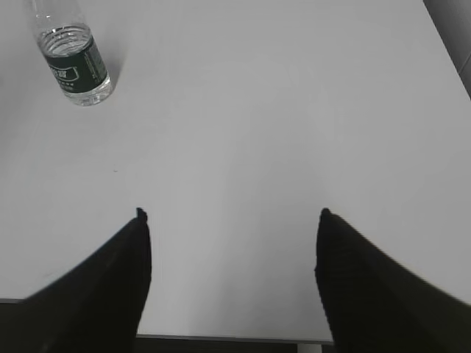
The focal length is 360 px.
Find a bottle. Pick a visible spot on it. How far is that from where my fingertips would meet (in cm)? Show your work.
Where the fingertips would meet: at (233, 238), depth ≈ 12.1 cm
Bottle: at (61, 31), depth ≈ 38.2 cm
Ahead = object depth - fingertip depth = 38.2 - 12.1 = 26.1 cm
Right of the fingertips ≈ -18.3 cm
Down from the fingertips ≈ -16.4 cm
Distance = √(ahead² + right² + down²) = √(26.1² + (-18.3)² + (-16.4)²) = 35.8 cm
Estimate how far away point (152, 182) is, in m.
0.390
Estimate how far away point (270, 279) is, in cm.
32.8
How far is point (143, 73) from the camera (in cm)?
49.6
